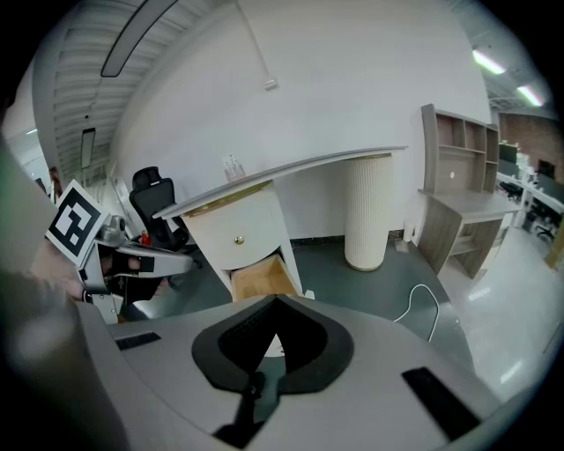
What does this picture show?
The picture shows a wide-angle view from a gripper facing a white desk with an open lower drawer in an office-like room.
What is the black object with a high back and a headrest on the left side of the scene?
It is an office chair.
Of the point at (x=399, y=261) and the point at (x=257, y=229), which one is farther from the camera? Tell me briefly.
The point at (x=399, y=261) is farther.
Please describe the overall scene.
The scene is an indoor workspace with white walls, a dark floor area and ceiling lights, viewed through a wide-angle lens. A white desk with a fluted cylindrical support and an open lower drawer stands against the wall, with a black office chair to its left and a wooden desk with shelves to its right. Part of a gripper appears in the foreground, and a black-and-white square marker is visible on the left.
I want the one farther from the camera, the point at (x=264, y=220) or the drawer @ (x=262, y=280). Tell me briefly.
The drawer @ (x=262, y=280), I'd say.
